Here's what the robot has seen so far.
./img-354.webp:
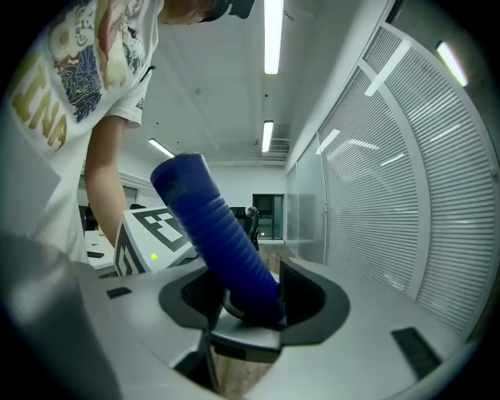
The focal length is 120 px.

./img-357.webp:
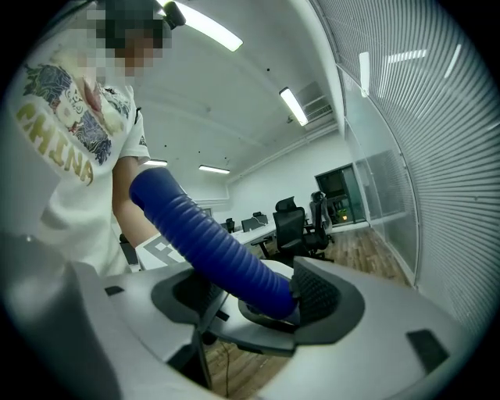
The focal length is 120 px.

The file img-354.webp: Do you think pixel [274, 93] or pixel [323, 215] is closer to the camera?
pixel [323, 215]

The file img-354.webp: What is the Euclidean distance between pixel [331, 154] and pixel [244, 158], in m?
3.26

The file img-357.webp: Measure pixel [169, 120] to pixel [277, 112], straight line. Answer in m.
2.74

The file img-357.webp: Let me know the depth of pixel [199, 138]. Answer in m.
2.98

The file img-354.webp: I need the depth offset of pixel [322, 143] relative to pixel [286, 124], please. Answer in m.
-1.55

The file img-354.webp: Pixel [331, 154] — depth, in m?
1.34

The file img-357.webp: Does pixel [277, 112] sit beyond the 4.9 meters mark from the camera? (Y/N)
N.

